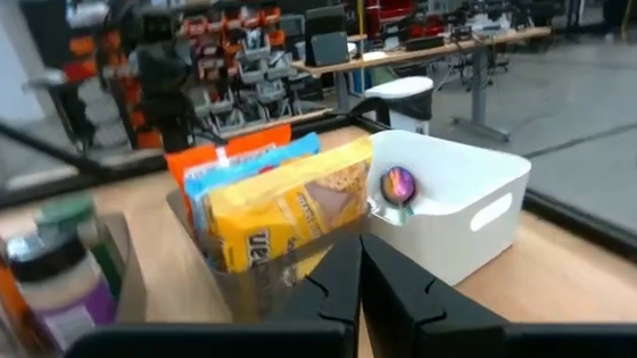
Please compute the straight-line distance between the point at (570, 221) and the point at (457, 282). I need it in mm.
136
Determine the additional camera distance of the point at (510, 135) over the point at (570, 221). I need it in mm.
2317
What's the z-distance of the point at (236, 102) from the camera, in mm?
2410
